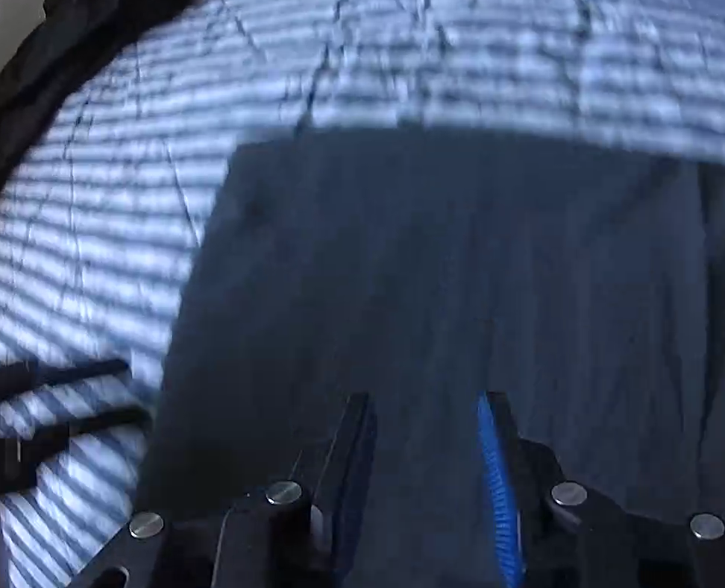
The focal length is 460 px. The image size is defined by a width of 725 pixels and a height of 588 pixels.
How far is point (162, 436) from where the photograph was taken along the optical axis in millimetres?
225

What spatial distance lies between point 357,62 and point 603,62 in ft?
0.51

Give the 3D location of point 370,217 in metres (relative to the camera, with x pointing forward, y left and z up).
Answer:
(0.228, -0.004, 0.038)

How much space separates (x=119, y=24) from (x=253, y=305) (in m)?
0.38

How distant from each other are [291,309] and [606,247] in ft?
0.50

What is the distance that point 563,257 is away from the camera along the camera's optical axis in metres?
0.19

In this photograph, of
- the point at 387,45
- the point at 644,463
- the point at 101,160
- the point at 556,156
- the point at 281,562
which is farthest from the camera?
the point at 101,160

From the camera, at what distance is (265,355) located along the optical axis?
223 mm

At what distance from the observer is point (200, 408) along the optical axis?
0.22 metres

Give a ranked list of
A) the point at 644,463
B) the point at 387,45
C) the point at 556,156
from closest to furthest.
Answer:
the point at 644,463 → the point at 556,156 → the point at 387,45

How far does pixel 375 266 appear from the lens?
0.22m

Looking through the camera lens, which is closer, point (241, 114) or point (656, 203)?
point (656, 203)

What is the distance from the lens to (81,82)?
400 millimetres

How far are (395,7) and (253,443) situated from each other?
29.2 cm

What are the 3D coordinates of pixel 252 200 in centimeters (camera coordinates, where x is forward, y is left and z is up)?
(25.9, 6.5, 5.3)

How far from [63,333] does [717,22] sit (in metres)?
0.52

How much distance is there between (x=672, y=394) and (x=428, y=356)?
10.8 centimetres

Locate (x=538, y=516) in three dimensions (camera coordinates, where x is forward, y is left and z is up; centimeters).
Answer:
(6.9, -3.0, -3.9)

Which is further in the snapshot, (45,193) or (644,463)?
(45,193)

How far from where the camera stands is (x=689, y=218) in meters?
0.17

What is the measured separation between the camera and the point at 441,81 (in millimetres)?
248

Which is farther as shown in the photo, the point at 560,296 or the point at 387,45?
the point at 387,45

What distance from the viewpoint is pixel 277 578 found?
0.06m
